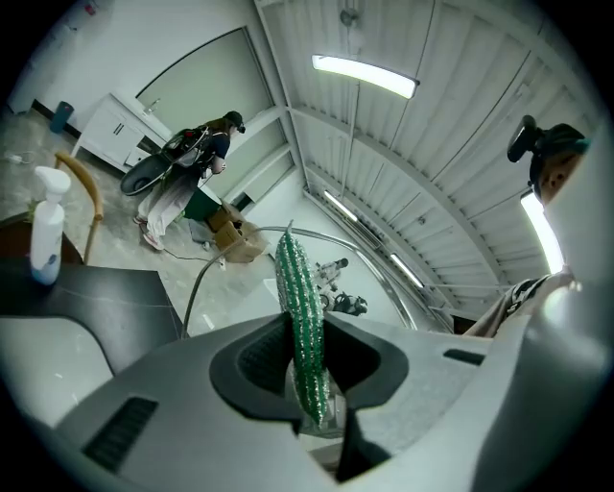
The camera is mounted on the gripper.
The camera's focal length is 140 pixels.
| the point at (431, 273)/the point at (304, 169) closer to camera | the point at (431, 273) |
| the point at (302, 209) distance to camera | 4.93 meters |
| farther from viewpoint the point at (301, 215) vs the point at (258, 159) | the point at (301, 215) |
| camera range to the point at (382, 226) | 3.20 meters |
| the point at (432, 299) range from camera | 3.23 meters |
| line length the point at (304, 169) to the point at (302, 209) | 1.34 meters |
